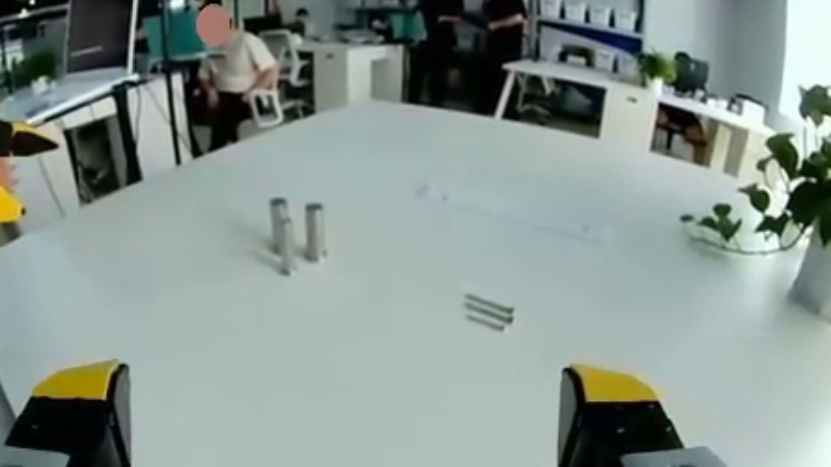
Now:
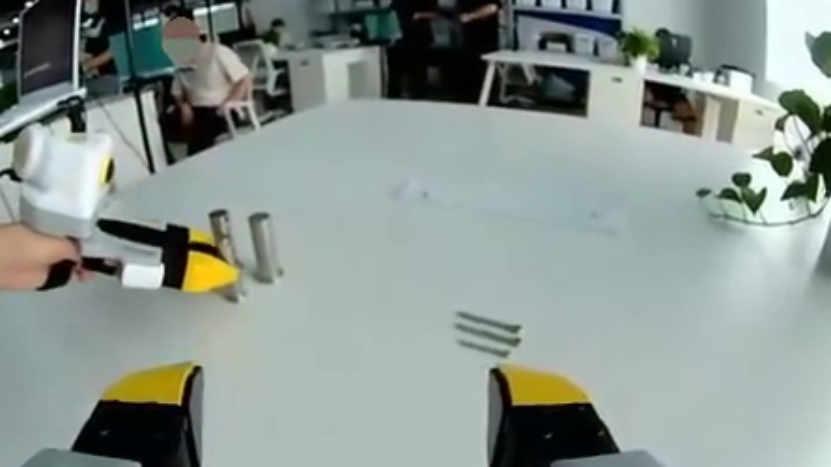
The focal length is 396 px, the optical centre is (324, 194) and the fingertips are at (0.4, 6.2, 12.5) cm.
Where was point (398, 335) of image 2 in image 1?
[420, 309]
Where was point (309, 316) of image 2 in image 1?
[347, 292]
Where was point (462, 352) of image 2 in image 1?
[469, 327]
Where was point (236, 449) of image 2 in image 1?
[278, 409]
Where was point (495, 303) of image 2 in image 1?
[497, 289]
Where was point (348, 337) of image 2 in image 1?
[380, 307]
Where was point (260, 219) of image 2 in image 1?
[314, 209]
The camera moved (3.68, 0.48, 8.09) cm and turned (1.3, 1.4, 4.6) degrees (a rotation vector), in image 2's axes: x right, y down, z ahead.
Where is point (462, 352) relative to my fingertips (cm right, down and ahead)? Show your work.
In image 1: (469, 327)
Lens distortion: too large to triangulate
Estimated depth ≈ 25.6 cm
Right of the camera ≈ 9.9 cm
Down from the camera ≈ 11.4 cm
Offset = (right, down, depth) − fingertips = (9.9, 11.4, 25.6) − (0.4, 6.2, 12.5) = (9.5, 5.2, 13.1) cm
Between the fingers? no
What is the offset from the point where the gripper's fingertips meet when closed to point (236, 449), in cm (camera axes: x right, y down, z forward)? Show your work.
In image 1: (278, 409)
Lens distortion: too large to triangulate
Estimated depth ≈ 19.7 cm
Right of the camera ≈ -5.3 cm
Down from the camera ≈ 15.3 cm
Offset = (right, down, depth) − fingertips = (-5.3, 15.3, 19.7) − (0.4, 6.2, 12.5) = (-5.7, 9.1, 7.2) cm
Between the fingers? no
